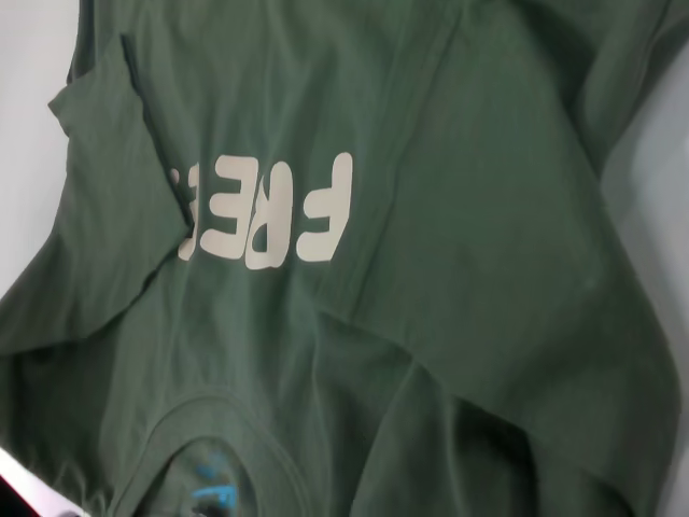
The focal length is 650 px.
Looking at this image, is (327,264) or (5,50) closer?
(327,264)

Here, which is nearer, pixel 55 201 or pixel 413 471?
pixel 413 471

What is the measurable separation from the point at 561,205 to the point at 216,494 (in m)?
0.23

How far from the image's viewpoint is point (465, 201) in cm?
21.9

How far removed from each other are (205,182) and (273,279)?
85 mm

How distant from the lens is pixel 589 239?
0.612 feet

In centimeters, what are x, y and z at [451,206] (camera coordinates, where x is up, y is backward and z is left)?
(1.9, -22.4, -3.5)

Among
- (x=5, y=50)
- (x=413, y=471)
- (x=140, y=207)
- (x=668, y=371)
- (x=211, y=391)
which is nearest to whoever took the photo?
(x=668, y=371)

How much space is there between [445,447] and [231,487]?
14.1 centimetres

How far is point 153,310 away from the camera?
0.39 m

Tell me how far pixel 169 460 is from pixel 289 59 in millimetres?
223

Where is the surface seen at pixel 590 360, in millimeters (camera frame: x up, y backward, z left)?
(-28, -182, -66)

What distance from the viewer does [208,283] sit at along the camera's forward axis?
0.35 meters

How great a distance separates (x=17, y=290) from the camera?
18.55 inches

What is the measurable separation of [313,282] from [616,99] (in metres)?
0.14

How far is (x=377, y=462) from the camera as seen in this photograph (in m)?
0.24

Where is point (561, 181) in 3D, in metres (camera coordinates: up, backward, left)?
(0.023, -0.192, -0.062)

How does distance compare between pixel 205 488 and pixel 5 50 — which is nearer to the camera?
pixel 205 488

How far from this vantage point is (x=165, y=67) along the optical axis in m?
0.40

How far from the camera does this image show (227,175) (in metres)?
0.34

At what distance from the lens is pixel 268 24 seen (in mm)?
323

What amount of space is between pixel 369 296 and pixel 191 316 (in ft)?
0.46

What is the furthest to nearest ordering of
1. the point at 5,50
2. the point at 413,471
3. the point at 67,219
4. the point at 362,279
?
the point at 5,50 > the point at 67,219 > the point at 362,279 > the point at 413,471
